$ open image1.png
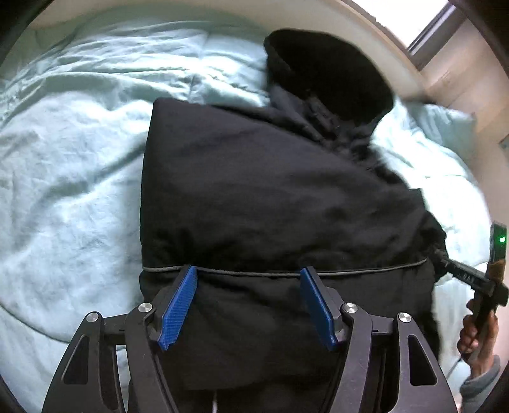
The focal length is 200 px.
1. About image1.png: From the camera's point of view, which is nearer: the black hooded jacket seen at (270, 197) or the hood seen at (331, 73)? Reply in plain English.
Out of the black hooded jacket seen at (270, 197) and the hood seen at (331, 73), closest to the camera is the black hooded jacket.
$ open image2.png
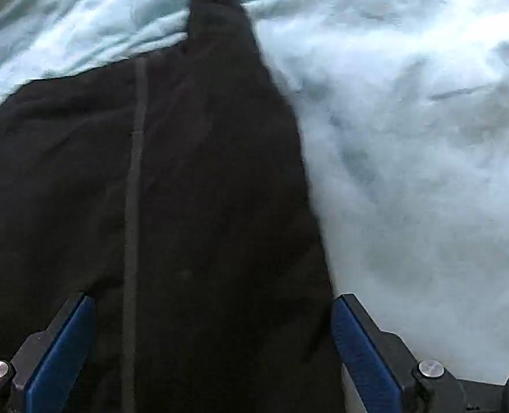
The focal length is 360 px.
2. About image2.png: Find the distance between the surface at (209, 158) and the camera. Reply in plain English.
Looking through the camera, the surface at (209, 158) is about 145 millimeters away.
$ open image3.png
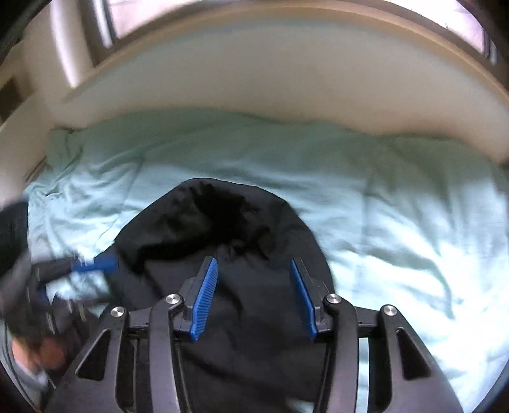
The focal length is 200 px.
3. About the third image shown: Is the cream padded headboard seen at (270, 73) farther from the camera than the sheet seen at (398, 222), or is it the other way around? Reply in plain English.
Of the two, the cream padded headboard seen at (270, 73) and the sheet seen at (398, 222), the farther is the cream padded headboard.
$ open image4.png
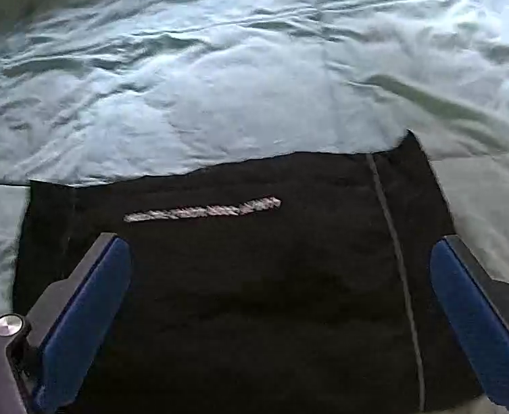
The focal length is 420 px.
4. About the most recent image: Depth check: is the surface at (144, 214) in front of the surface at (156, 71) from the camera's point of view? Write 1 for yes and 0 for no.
1
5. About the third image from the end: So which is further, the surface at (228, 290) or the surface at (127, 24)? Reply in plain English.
Comparing how far the surface at (228, 290) and the surface at (127, 24) are from the camera, the farther is the surface at (127, 24).
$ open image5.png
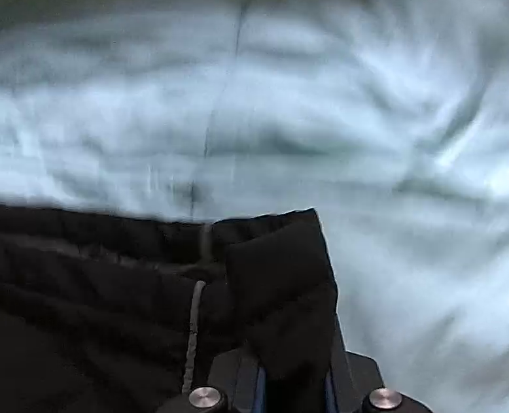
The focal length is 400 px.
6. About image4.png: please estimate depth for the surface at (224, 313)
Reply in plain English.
The surface at (224, 313) is at a depth of 382 millimeters.
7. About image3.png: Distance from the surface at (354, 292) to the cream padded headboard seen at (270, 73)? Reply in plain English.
The 3D distance between the cream padded headboard seen at (270, 73) and the surface at (354, 292) comes to 296 millimeters.
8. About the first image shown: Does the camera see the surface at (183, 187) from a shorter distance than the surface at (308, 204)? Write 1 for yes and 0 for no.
1
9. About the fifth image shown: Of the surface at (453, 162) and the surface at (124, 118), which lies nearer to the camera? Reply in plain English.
For the surface at (453, 162) versus the surface at (124, 118), closer to the camera is the surface at (453, 162).
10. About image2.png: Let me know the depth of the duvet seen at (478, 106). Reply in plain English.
From the look of it, the duvet seen at (478, 106) is 126 millimeters from the camera.
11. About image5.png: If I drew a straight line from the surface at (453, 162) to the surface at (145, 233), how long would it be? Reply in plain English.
Measured in 3D, the distance from the surface at (453, 162) to the surface at (145, 233) is 217 millimeters.
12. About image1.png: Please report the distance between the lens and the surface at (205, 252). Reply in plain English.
Seen from the camera, the surface at (205, 252) lies at a depth of 119 millimeters.
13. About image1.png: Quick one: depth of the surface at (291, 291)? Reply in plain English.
Measured from the camera, the surface at (291, 291) is 124 millimeters away.
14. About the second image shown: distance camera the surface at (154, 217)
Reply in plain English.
The estimated depth of the surface at (154, 217) from the camera is 141 millimeters.
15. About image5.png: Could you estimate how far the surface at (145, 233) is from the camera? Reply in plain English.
The camera's distance to the surface at (145, 233) comes out to 241 millimeters.
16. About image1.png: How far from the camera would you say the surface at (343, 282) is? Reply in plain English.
From where the picture was taken, the surface at (343, 282) is about 137 millimeters away.
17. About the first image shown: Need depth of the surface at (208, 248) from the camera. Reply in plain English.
Measured from the camera, the surface at (208, 248) is 119 millimeters away.
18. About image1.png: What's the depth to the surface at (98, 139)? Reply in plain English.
From the lens, the surface at (98, 139) is about 140 millimeters away.
